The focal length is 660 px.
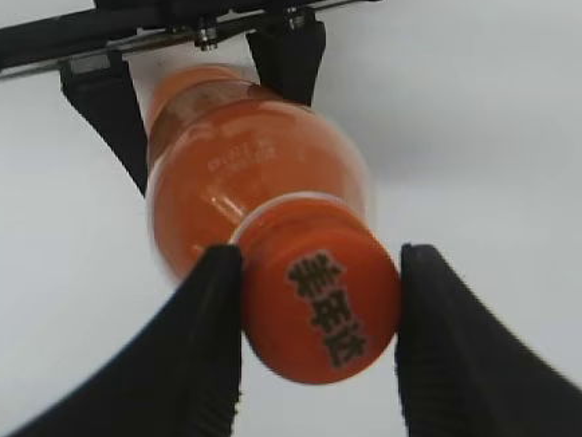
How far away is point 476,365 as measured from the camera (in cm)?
8.1

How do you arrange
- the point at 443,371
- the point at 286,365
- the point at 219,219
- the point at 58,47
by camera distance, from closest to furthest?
the point at 443,371 → the point at 286,365 → the point at 219,219 → the point at 58,47

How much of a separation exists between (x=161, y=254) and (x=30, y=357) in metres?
0.23

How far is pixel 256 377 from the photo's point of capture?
0.38 m

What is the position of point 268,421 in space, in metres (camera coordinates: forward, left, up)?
(0.389, 0.012, -0.115)

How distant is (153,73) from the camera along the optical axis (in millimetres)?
323

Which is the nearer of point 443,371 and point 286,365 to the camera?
point 443,371

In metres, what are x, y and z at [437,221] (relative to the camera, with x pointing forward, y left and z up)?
(0.377, -0.085, -0.002)

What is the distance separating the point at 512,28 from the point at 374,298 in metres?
0.30

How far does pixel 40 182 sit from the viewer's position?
1.087ft

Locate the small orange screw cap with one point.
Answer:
(323, 310)

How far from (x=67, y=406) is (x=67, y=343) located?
0.971 ft

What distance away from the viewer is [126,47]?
0.24 m

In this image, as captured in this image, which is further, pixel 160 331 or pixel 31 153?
pixel 31 153

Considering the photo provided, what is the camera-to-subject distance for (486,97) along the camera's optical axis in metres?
0.36

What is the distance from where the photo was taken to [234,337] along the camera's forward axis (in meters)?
0.11

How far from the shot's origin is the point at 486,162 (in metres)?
0.37

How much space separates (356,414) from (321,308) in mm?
311
